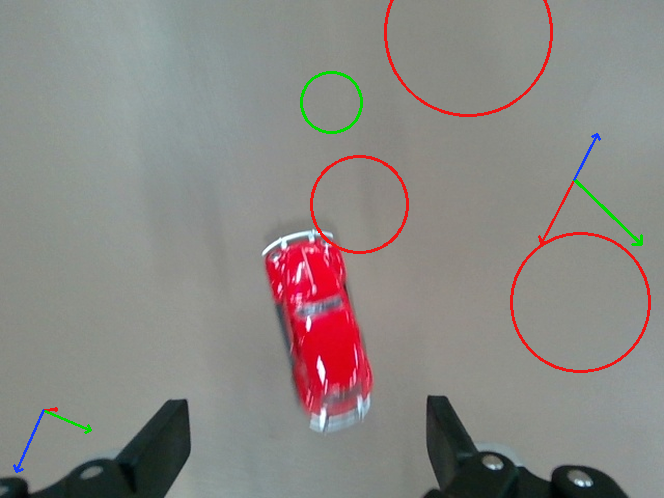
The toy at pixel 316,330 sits 64 mm from the gripper's fingertips.
